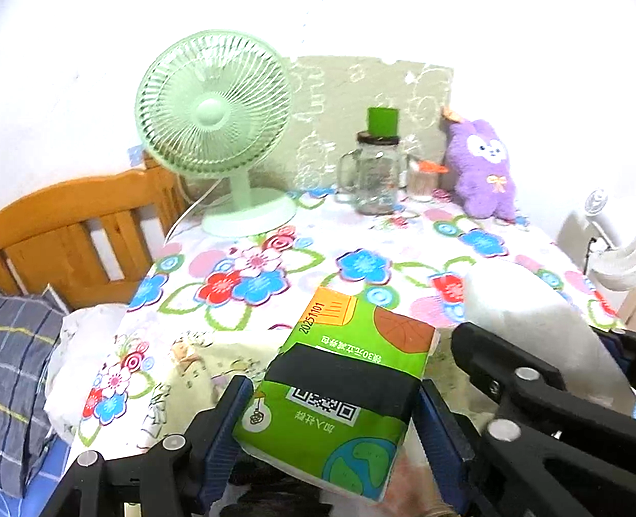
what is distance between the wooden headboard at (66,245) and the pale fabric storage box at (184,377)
73.5 cm

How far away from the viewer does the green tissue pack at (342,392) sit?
9.4 cm

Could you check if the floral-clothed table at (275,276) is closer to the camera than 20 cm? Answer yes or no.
no

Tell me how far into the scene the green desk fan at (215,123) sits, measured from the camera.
35.6 cm

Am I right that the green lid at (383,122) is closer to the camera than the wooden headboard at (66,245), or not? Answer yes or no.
yes

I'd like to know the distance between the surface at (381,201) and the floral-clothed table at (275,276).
23.7 cm

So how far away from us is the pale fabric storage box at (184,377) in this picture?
17.7 cm

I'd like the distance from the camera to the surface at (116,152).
55.6 cm

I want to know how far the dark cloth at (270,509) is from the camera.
13.4 cm

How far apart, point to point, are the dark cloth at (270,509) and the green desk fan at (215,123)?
39.7 cm

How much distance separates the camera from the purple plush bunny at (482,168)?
52.1 cm

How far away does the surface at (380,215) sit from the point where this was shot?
54.3 cm

